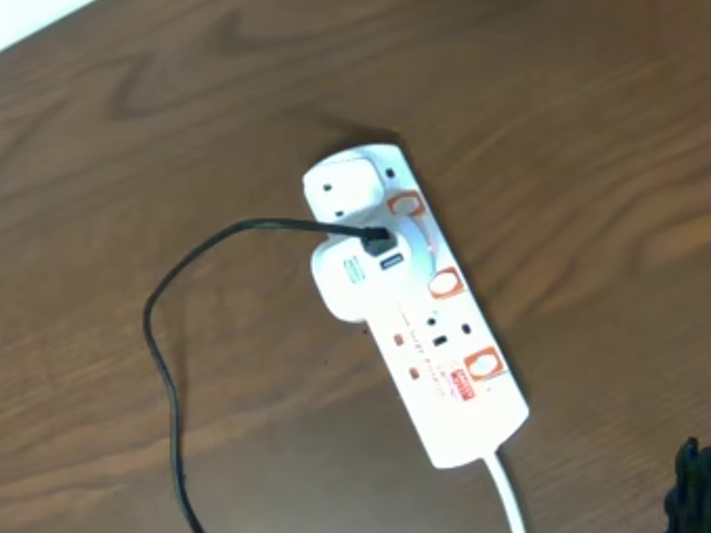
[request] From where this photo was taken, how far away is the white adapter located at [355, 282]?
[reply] 396 millimeters
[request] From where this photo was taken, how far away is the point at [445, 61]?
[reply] 470 millimeters
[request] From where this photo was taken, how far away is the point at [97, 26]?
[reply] 515 millimeters
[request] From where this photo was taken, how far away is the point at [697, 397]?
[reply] 416 millimeters
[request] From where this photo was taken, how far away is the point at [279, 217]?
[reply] 468 millimeters
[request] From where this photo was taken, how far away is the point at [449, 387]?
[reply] 411 millimeters
